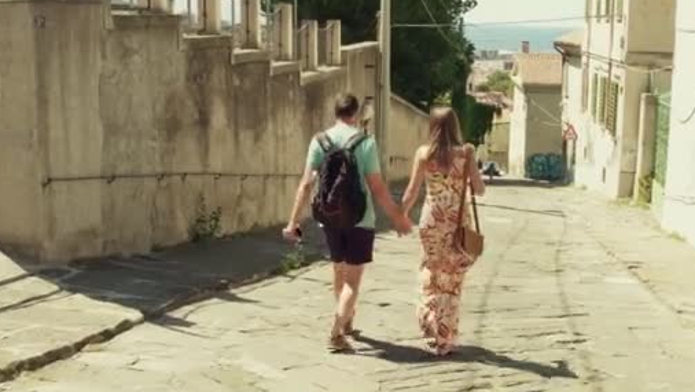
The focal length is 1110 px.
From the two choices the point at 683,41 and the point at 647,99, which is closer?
the point at 683,41

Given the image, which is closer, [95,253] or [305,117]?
[95,253]

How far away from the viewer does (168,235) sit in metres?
10.4

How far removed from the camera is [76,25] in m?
8.73

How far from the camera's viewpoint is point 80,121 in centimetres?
890

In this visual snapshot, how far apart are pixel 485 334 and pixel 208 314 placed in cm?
193

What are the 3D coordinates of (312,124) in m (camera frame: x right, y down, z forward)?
(-0.51, -1.04, 16.09)

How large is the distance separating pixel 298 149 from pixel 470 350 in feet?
28.4

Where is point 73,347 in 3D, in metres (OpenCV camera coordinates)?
(-1.60, 0.88, 6.49)

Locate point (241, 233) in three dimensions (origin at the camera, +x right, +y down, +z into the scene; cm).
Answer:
(-121, 42, 1262)

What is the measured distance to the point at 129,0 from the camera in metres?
10.4

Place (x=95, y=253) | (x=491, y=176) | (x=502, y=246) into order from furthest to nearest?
(x=491, y=176), (x=502, y=246), (x=95, y=253)

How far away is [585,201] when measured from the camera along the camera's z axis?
28.6 m

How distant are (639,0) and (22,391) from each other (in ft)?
81.3

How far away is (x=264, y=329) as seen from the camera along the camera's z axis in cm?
741

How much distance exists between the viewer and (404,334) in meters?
7.46

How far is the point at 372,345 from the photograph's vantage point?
7.10m

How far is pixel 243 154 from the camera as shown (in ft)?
41.9

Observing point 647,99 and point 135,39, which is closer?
point 135,39

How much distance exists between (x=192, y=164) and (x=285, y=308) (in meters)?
3.27

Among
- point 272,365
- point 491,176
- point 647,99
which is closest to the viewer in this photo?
point 272,365

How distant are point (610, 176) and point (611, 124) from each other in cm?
140

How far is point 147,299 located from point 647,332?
3492 millimetres
